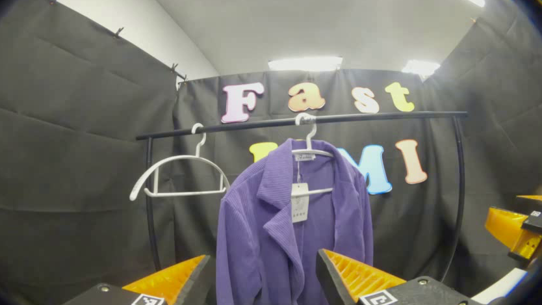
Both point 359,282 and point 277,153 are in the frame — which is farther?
point 277,153

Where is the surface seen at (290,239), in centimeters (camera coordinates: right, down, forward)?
(3.8, 18.0, 34.8)

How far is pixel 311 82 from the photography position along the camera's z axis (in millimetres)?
1304

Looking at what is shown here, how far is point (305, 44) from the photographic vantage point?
256.7 centimetres

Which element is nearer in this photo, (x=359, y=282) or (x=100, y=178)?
(x=359, y=282)

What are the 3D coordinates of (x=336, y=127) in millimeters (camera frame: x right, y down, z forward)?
(377, -161, 1134)

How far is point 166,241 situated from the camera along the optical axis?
1.045 meters

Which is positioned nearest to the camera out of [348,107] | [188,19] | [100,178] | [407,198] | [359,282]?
[359,282]

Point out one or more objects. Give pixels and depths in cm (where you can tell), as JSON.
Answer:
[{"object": "purple corduroy jacket", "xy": [290, 251], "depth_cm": 33.8}, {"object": "black rail", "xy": [297, 121], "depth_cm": 49.8}, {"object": "empty white hanger", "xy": [180, 176]}]

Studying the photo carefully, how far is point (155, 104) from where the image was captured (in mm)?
1224

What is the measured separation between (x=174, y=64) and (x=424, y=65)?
3277mm

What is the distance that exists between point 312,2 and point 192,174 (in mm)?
2359

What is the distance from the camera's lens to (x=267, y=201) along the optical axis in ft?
1.231

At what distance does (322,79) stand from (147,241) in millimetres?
1587

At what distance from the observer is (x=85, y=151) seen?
0.659 meters

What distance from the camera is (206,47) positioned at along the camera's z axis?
2511 millimetres

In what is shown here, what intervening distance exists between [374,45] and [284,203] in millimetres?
2972

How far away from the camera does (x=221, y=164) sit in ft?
4.029
